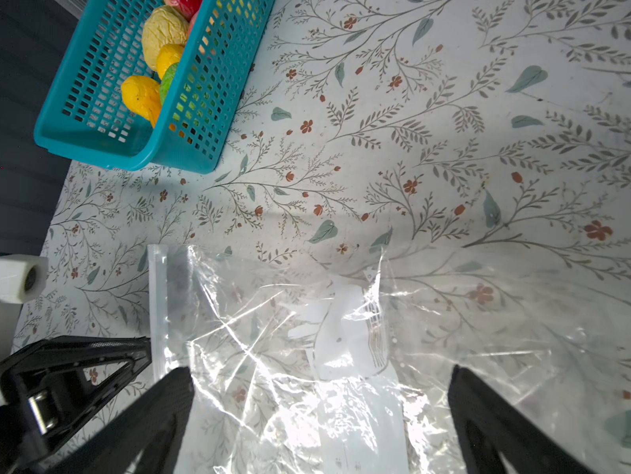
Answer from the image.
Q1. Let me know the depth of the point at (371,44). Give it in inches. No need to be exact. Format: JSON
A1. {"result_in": 12}

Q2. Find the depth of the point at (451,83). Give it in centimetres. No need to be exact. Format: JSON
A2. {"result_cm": 25}

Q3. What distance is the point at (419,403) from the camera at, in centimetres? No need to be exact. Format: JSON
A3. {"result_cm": 22}

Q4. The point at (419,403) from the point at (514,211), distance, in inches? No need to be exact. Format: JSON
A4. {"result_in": 7}

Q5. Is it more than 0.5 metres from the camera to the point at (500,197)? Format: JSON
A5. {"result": false}

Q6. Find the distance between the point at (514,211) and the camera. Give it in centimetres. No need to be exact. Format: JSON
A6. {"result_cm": 21}

